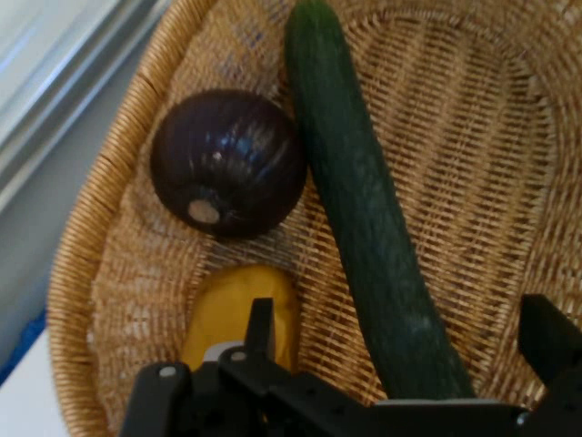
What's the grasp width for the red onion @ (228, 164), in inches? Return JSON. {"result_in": 3.2}
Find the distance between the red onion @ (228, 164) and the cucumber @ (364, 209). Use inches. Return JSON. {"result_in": 2.7}
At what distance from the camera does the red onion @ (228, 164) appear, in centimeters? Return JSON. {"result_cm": 26.5}
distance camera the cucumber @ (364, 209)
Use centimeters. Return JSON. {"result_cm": 26.3}
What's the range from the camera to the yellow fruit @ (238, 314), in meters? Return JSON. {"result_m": 0.263}
